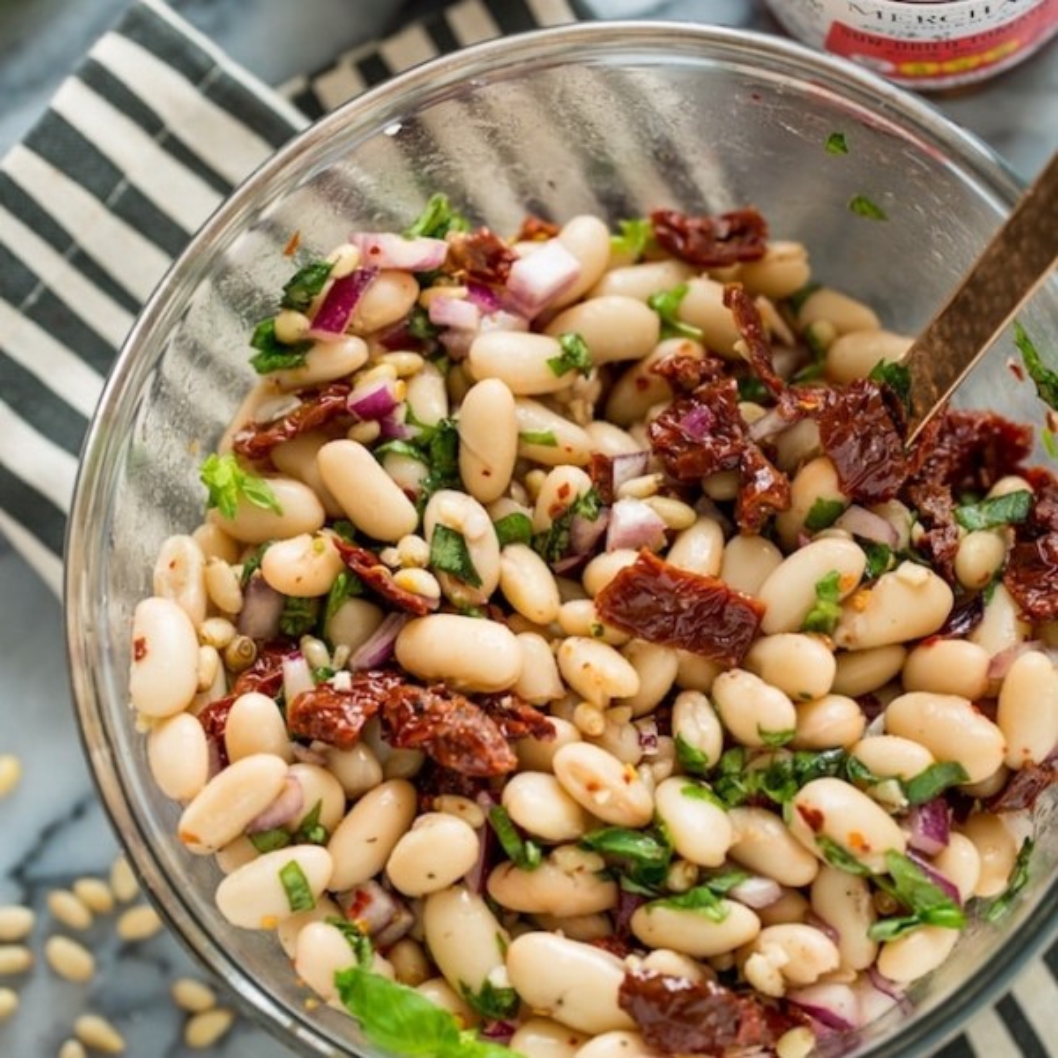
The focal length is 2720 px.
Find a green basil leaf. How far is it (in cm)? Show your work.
Pixel: (235, 485)
Opposite edges: (201, 468), (281, 510)
Apparent size = √((281 − 201)² + (510 − 468)²) = 90 px
Actual size ≈ 1.3 cm
Distance from the camera = focal length × actual size ÷ apparent size = 2720 × 1.3 ÷ 90 = 39.3 cm
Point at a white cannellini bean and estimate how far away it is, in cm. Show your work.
Pixel: (695, 928)
Opposite edges: (632, 926), (759, 930)
Apparent size = √((759 − 632)² + (930 − 926)²) = 127 px
Actual size ≈ 1.8 cm
Distance from the camera = focal length × actual size ÷ apparent size = 2720 × 1.8 ÷ 127 = 38.6 cm
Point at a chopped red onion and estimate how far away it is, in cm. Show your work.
Pixel: (401, 251)
Opposite edges: (350, 240), (447, 256)
Apparent size = √((447 − 350)² + (256 − 240)²) = 98 px
Actual size ≈ 1.5 cm
Distance from the camera = focal length × actual size ÷ apparent size = 2720 × 1.5 ÷ 98 = 41.6 cm
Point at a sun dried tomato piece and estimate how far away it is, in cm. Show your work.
Pixel: (681, 609)
Opposite edges: (603, 588), (757, 632)
Apparent size = √((757 − 603)² + (632 − 588)²) = 160 px
Actual size ≈ 2.3 cm
Distance from the camera = focal length × actual size ÷ apparent size = 2720 × 2.3 ÷ 160 = 39.1 cm
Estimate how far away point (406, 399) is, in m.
0.41
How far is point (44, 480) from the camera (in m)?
0.47
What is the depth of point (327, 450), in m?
0.40
